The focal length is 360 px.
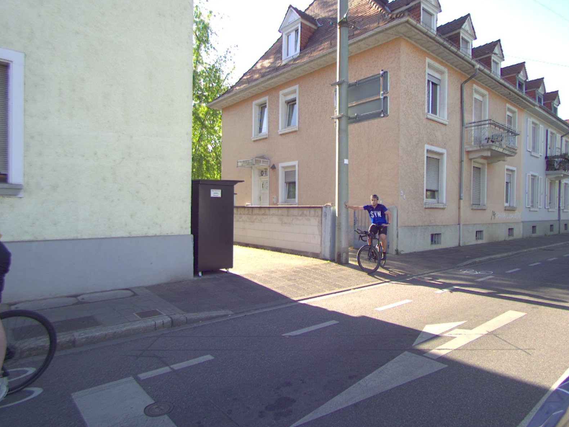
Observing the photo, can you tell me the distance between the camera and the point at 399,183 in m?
12.2

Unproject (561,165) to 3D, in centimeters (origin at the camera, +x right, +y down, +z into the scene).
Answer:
(1826, -303, 2374)

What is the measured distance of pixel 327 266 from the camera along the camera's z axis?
8913mm

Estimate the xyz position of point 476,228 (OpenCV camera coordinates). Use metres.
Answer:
(8.57, 0.66, 16.11)

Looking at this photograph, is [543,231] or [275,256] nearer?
[275,256]

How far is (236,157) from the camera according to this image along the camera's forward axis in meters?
19.7

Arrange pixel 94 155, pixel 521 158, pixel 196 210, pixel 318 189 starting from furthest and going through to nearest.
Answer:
pixel 521 158, pixel 318 189, pixel 196 210, pixel 94 155

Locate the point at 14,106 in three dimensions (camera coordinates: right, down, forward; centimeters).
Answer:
(-404, -154, 529)

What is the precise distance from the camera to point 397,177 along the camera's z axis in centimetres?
1220

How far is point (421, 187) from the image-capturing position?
13.1 metres

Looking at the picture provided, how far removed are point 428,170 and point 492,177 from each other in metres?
5.87

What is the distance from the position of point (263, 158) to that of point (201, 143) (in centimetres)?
1604

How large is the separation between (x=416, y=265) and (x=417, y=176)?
407 cm

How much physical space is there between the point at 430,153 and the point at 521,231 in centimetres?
1029

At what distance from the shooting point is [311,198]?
1533 centimetres

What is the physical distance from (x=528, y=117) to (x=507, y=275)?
1628 centimetres

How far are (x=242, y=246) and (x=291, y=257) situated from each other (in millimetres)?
3307

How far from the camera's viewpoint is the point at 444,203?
45.9ft

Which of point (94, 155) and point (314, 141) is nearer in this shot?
point (94, 155)

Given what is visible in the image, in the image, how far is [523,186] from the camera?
66.6ft

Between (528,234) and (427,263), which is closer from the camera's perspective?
(427,263)

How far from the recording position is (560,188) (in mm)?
25383

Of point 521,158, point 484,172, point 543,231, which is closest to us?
point 484,172
